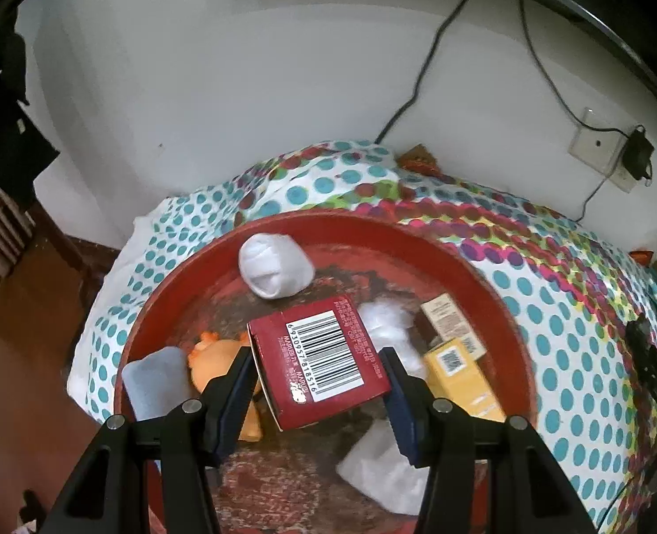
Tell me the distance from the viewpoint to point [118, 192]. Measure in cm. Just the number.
63.0

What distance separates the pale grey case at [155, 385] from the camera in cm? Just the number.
14.4

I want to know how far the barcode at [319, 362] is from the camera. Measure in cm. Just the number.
9.7

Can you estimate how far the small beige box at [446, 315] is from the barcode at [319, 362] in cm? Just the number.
14.4

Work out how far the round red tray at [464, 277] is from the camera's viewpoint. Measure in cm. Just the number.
22.7

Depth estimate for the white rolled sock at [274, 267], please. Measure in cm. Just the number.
21.5

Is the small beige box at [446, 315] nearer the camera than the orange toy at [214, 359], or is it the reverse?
orange toy

